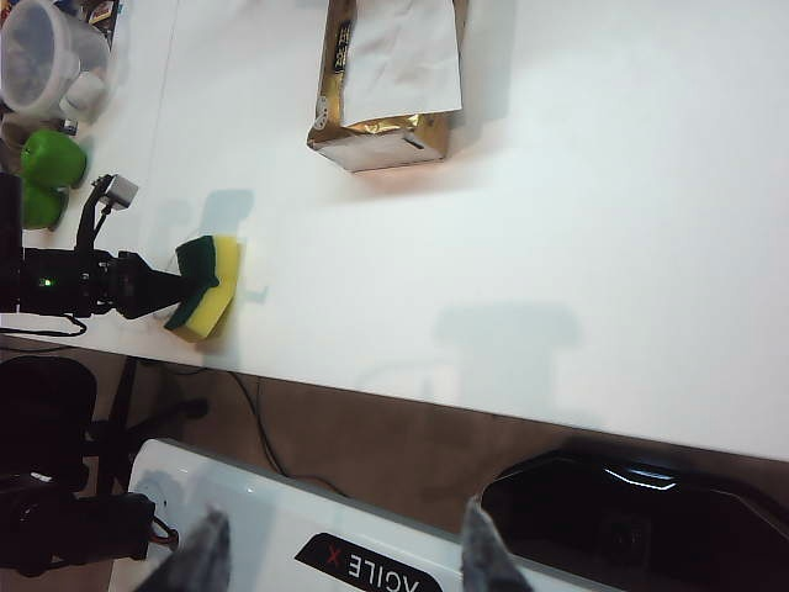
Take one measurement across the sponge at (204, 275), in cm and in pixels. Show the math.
Actual span ≈ 10.3 cm
Opposite edges: (195, 340), (211, 235)
Span in pixels = √((211 - 195)² + (340 - 235)²) = 106 px
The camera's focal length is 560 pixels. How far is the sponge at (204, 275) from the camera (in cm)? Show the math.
Depth = focal length · actual span / span in pixels = 560 · 10.3 / 106 = 54.4 cm
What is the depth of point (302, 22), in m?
0.550
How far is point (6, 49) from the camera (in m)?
0.779
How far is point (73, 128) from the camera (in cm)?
87.7
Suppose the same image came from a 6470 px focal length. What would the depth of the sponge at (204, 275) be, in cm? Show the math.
Depth = focal length · actual span / span in pixels = 6470 · 10.3 / 106 = 628.7 cm
